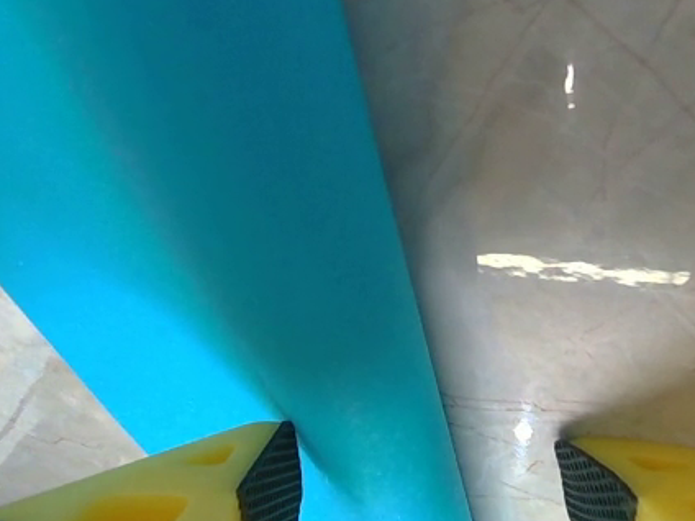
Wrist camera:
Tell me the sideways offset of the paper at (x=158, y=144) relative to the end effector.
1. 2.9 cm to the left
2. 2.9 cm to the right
1. 2.9 cm to the left

